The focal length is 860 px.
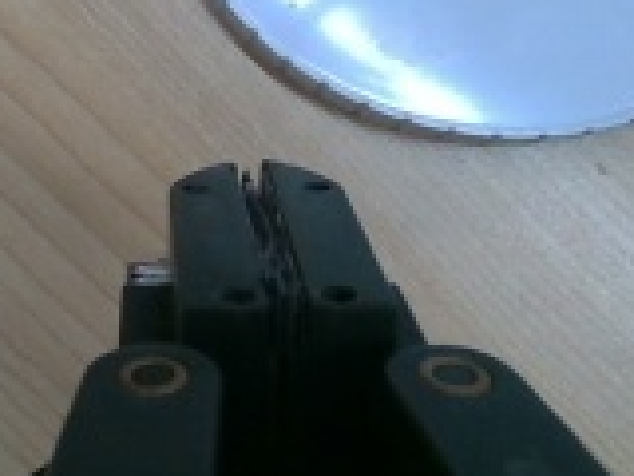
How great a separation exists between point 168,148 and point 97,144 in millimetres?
18

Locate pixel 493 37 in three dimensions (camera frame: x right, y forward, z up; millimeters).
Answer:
(39, 200, 45)

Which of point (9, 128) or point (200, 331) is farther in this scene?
point (9, 128)

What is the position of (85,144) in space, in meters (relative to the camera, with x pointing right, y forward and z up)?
(-0.057, 0.206, 0.023)

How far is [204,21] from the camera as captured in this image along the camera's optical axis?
20.7 cm

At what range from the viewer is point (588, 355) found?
0.218m

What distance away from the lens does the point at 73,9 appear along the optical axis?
204mm

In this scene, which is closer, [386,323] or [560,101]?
[386,323]

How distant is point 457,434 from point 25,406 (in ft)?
0.543

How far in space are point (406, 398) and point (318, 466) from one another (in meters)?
0.016

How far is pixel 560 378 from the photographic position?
21.8cm

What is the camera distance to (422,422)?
2.73 inches

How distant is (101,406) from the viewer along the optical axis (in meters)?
0.067

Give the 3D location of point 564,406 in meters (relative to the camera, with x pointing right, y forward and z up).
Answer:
(0.057, 0.218, -0.039)

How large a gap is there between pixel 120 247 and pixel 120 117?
0.032 m

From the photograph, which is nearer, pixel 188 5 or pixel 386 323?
pixel 386 323

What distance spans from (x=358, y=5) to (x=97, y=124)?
69 mm

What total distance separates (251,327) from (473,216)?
14.0 cm

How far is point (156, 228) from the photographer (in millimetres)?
209

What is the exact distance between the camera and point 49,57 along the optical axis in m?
0.204

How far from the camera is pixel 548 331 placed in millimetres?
217
